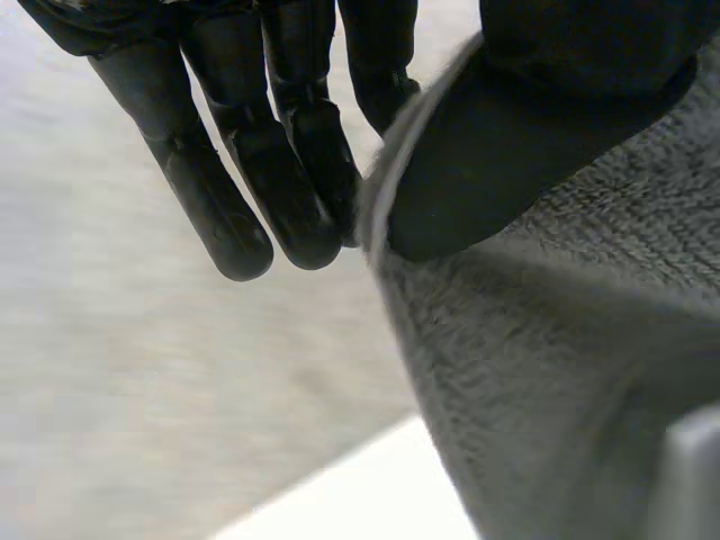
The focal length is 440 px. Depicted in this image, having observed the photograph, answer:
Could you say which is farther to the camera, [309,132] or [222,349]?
[222,349]

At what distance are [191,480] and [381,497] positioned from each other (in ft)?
0.776

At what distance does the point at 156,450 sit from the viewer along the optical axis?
46.7 centimetres

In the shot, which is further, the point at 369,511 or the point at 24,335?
the point at 24,335

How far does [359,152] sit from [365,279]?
17.9cm

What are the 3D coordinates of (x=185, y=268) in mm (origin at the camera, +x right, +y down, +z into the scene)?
(-202, -6, 506)

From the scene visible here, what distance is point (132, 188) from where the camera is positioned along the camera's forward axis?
0.493 metres

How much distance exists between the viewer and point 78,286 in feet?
1.499

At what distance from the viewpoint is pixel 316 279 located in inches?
22.62

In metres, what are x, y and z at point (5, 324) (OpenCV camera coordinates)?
(-0.346, 0.049, 0.426)

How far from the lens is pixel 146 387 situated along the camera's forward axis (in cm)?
47.1

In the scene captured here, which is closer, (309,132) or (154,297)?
(309,132)

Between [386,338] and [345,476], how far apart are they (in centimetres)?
21.8

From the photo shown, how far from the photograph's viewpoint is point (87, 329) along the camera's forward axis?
1.493 feet

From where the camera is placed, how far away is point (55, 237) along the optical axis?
17.87 inches

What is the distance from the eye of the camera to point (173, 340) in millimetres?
490

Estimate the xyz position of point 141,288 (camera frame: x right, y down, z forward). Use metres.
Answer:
(-0.241, 0.016, 0.483)

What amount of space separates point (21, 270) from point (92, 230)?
0.246ft

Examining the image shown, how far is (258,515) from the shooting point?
41.7cm

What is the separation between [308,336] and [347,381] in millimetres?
78

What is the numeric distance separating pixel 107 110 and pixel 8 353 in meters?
0.276

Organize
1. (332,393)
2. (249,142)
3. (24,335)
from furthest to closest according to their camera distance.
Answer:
(332,393) → (24,335) → (249,142)

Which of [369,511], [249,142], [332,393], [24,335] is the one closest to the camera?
[249,142]
